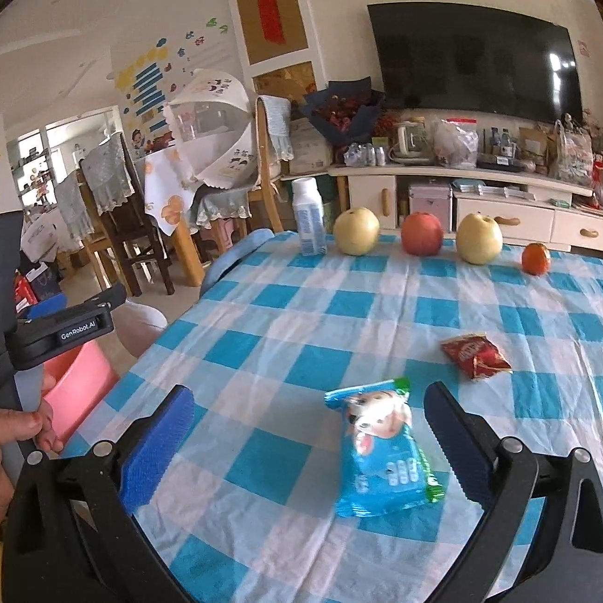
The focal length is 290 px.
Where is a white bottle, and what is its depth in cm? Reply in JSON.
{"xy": [309, 217], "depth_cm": 46.5}
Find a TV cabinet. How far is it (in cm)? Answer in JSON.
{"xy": [495, 208], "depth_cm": 113.8}
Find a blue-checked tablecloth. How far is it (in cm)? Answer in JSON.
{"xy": [272, 324], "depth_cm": 35.6}
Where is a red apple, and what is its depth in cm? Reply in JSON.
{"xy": [422, 233], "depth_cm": 41.8}
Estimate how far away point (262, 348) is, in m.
0.322
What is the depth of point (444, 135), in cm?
105.8
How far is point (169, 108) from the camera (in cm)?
93.9
